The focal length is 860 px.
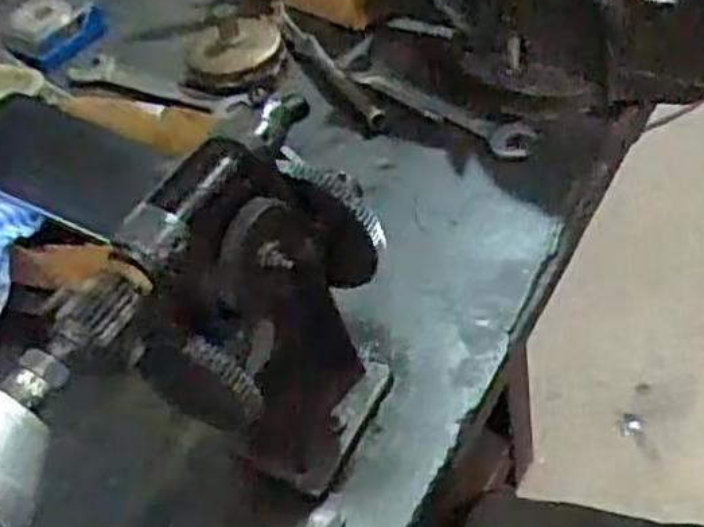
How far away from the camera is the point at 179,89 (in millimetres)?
706

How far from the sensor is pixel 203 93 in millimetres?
696

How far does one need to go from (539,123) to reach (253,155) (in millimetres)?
309

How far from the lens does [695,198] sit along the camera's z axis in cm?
138.1

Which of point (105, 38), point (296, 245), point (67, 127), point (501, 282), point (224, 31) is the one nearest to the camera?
point (296, 245)

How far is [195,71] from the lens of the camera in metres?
0.694

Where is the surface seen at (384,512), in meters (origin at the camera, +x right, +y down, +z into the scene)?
(0.017, 0.124, 0.436)

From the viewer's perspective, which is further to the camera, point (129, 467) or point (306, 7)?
point (306, 7)

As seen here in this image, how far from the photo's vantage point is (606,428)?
43.73 inches

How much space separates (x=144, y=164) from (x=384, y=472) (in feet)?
0.936

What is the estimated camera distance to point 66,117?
0.606 m

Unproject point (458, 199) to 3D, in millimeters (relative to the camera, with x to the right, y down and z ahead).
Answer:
(72, -43, 581)

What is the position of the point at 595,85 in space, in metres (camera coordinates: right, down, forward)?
(0.179, -0.132, 0.616)

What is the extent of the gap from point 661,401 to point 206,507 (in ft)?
2.733

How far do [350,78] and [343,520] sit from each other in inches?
14.25

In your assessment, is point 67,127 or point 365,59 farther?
point 365,59

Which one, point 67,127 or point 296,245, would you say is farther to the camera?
point 67,127

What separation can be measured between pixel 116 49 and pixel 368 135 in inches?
10.40

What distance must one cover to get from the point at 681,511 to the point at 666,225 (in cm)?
55.4

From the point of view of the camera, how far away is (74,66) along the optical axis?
76.0 cm

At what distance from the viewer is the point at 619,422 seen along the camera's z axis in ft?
3.655

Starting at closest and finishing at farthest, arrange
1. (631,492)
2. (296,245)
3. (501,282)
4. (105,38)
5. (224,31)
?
(296,245), (501,282), (224,31), (105,38), (631,492)

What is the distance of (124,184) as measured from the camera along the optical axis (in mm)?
627
